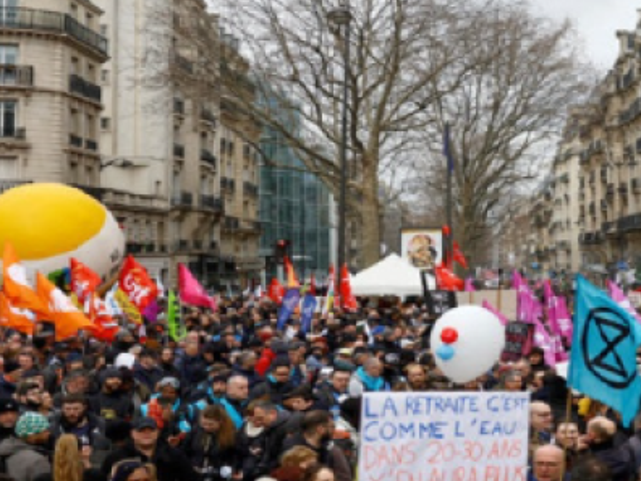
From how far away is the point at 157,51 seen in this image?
113ft

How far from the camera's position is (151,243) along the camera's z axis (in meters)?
53.5

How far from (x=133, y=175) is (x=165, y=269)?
4.90 m

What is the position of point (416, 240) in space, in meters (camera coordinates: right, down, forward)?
(2.51, 0.00, 27.78)

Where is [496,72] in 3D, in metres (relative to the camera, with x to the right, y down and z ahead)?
(6.10, -5.85, 36.78)

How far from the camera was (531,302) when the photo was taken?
1654cm

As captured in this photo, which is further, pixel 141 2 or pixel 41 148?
pixel 141 2

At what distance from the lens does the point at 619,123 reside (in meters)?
73.9

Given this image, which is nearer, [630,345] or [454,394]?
[454,394]

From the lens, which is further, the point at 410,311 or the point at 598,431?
the point at 410,311

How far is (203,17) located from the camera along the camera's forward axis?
32856 millimetres

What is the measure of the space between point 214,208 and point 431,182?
39.7 feet

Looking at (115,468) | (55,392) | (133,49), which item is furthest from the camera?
(133,49)

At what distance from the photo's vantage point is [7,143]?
147 feet

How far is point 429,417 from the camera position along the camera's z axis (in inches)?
196

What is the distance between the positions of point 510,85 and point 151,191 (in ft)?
73.5

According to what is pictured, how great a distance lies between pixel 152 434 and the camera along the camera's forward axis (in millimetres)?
7030

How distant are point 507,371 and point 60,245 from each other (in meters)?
11.9

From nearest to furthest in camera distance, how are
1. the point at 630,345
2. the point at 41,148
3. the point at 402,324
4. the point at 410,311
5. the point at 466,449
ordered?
the point at 466,449 → the point at 630,345 → the point at 402,324 → the point at 410,311 → the point at 41,148

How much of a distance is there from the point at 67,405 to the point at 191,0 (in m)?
29.1

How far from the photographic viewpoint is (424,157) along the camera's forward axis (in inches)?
2057

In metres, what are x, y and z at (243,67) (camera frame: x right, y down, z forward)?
(-2.32, -5.28, 32.82)

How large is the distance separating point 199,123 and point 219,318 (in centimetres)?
3533
